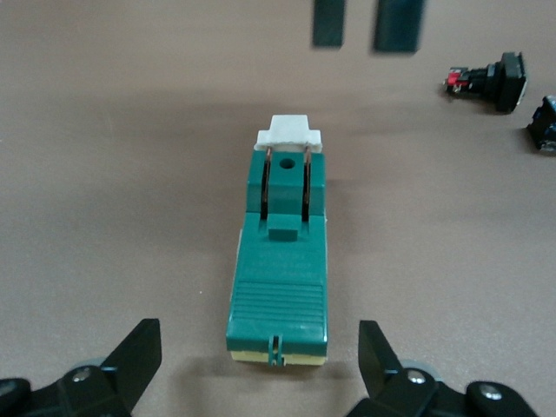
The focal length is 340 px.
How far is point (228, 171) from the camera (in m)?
0.248
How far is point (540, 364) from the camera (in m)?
0.159
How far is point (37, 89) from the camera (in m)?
0.325
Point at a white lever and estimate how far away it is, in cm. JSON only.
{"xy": [290, 134], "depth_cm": 19.5}
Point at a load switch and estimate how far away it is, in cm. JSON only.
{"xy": [280, 261], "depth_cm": 15.9}
